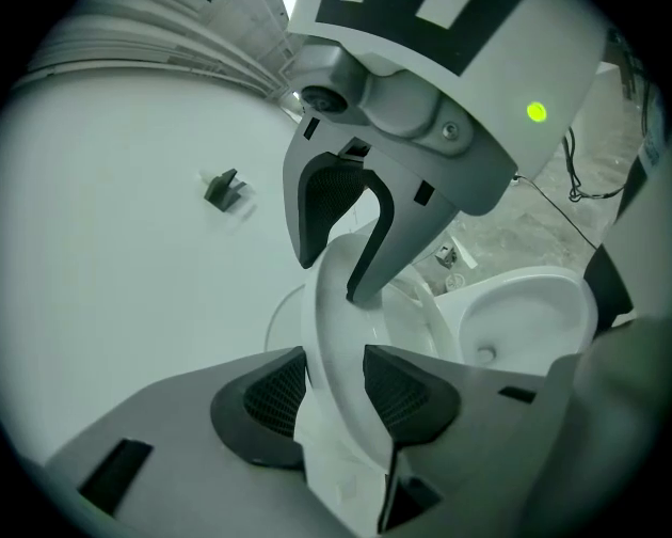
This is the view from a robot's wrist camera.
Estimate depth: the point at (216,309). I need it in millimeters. 373 mm from the camera.
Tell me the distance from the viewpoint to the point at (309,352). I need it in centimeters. Estimated at 7.6 cm.
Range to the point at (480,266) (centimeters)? Roughly 68.9 cm.
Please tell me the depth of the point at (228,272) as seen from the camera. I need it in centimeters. The depth is 45.5 cm.
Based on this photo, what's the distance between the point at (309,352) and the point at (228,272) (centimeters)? roughly 50.0 cm
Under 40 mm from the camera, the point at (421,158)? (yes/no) no
